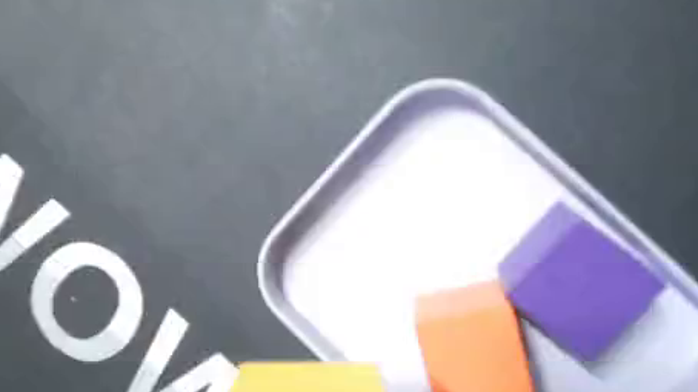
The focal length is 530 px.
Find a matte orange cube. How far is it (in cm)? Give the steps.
Pixel: (474, 345)
Opposite edges: (423, 359), (524, 337)
Apparent size = √((524 − 423)² + (359 − 337)²) = 103 px
Physical size ≈ 2.6 cm
Depth = focal length × physical size ÷ apparent size = 530 × 2.6 ÷ 103 = 13.4 cm
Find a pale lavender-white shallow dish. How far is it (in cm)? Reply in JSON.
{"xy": [335, 215], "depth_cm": 16.5}
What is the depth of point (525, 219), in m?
0.158
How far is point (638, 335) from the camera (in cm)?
15.7
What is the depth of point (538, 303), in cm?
13.4
